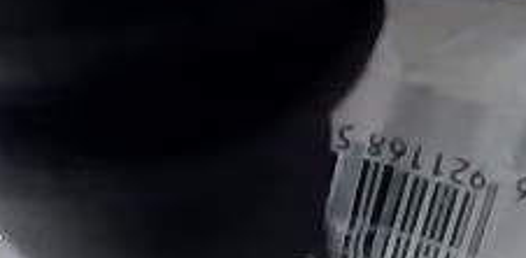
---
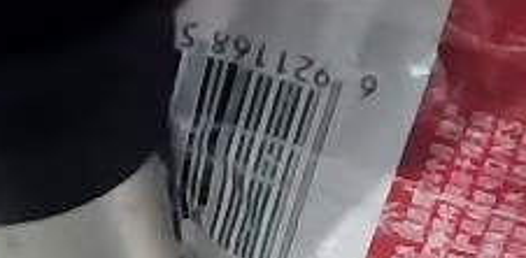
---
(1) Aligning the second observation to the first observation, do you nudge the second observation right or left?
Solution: right
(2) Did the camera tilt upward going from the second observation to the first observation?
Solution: yes
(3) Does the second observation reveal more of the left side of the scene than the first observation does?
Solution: no
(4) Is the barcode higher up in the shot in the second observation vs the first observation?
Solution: yes
